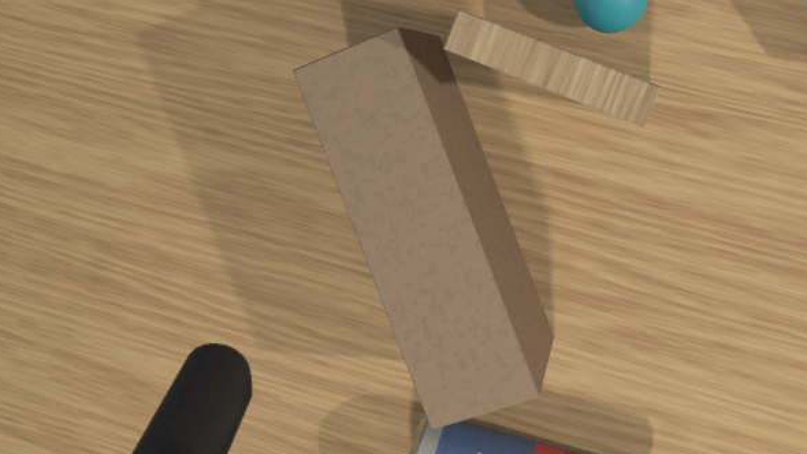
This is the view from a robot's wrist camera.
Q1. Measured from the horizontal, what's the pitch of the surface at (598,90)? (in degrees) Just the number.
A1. 0

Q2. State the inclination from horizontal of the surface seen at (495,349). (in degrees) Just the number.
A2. 0

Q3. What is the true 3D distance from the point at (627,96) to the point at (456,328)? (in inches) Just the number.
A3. 6

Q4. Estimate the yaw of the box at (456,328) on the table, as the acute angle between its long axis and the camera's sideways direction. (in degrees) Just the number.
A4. 68

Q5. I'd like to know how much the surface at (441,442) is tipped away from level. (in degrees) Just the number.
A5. 51

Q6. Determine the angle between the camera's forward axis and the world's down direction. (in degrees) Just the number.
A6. 18

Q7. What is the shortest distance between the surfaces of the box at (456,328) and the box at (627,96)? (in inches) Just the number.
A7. 1

